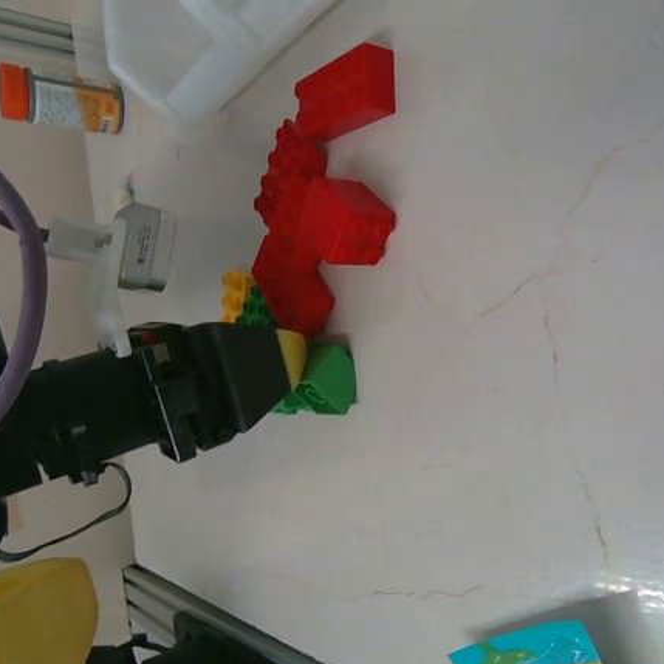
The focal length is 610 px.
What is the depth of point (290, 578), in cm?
45.2
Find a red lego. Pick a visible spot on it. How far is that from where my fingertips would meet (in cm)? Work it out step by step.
Where the fingertips would meet: pixel (395, 588), depth ≈ 9.4 cm
Red lego: pixel (344, 96), depth ≈ 31.4 cm
Forward = object depth - fingertip depth = 31.4 - 9.4 = 22.0 cm
Right of the fingertips ≈ -2.4 cm
Down from the fingertips ≈ -17.6 cm
Distance = √(forward² + right² + down²) = √(22.0² + (-2.4)² + (-17.6)²) = 28.3 cm
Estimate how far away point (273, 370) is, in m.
0.33
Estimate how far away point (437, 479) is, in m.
0.32
